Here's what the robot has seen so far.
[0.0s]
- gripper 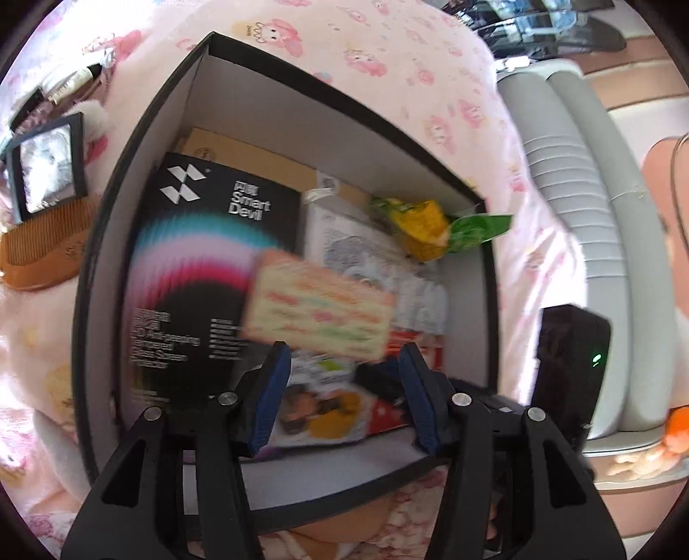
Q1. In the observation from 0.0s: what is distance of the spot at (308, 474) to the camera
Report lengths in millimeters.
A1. 126 millimeters

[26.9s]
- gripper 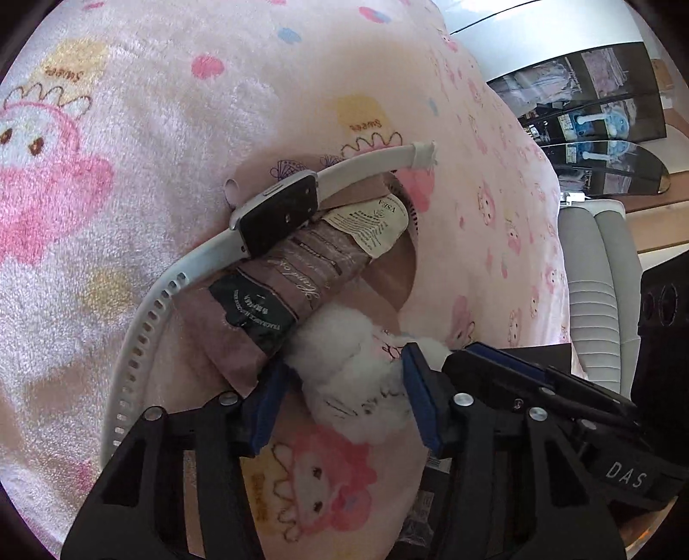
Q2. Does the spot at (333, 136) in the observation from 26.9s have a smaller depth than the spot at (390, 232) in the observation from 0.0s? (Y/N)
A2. Y

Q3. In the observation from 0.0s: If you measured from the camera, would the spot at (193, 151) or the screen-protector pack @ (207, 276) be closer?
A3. the screen-protector pack @ (207, 276)

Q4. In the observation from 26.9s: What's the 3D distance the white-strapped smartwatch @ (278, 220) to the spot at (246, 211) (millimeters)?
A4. 15 millimeters

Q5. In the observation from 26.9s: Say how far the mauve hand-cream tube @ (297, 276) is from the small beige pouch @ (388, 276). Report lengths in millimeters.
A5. 67 millimeters

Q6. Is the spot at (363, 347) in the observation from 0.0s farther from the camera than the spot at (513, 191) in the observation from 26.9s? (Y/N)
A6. N

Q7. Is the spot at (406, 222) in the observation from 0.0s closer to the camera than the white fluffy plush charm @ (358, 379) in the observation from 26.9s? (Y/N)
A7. N

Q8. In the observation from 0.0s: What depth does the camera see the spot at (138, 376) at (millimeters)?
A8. 99 millimeters

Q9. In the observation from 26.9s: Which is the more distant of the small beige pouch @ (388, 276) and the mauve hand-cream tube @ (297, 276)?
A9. the small beige pouch

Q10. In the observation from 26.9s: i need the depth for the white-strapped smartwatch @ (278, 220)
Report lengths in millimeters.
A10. 99 millimeters

